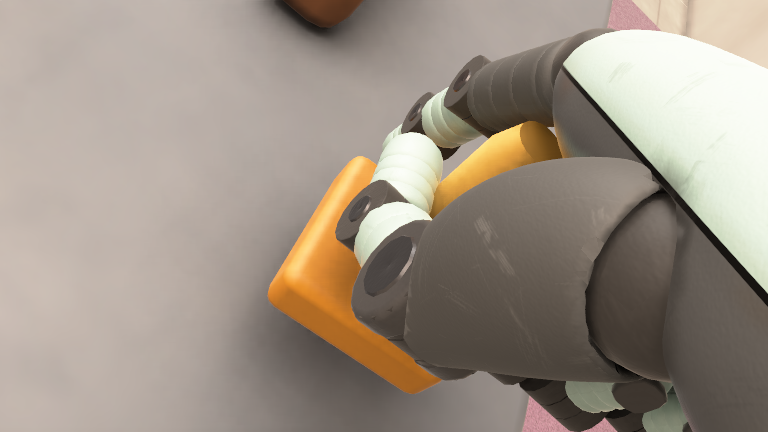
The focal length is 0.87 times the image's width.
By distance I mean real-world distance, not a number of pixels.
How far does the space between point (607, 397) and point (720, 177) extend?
0.067m

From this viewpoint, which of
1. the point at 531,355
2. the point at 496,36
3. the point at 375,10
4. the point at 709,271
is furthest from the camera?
the point at 496,36

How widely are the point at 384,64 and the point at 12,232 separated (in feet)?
0.522

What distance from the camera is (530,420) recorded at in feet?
4.152

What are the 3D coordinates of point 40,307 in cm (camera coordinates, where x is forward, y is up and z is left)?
(16.8, -2.3, 8.6)

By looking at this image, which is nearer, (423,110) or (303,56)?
(423,110)

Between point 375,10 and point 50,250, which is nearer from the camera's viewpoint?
point 50,250

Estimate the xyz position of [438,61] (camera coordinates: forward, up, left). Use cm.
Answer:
(30.2, 6.9, -2.4)

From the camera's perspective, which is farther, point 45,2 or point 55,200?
point 45,2

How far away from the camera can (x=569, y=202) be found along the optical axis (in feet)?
0.260

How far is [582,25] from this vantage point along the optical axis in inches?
15.58

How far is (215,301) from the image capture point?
0.195m

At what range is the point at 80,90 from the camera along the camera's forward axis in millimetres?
197

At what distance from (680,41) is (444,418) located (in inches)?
6.25

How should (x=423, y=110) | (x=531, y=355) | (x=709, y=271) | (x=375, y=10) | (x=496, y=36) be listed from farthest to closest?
(x=496, y=36), (x=375, y=10), (x=423, y=110), (x=531, y=355), (x=709, y=271)

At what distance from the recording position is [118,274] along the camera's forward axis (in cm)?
18.2

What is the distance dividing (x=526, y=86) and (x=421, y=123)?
52mm

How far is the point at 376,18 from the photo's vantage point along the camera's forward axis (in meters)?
0.289

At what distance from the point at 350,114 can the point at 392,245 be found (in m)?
0.147

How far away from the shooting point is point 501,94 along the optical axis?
14.5 cm

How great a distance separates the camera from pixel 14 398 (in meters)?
0.157

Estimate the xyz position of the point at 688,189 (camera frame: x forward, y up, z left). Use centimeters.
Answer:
(7.2, 0.3, -3.3)

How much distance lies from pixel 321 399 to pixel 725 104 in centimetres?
15.3
